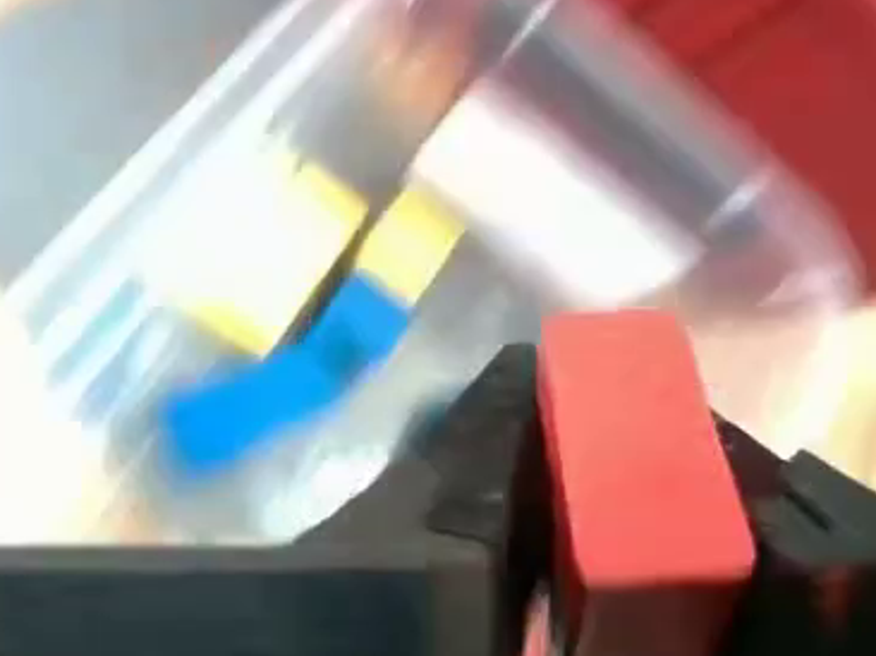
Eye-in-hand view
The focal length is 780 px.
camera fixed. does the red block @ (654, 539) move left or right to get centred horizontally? Left
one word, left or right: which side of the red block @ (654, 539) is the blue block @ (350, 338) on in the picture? Left
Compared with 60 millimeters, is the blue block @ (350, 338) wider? No
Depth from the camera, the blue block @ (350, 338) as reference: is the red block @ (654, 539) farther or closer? Closer
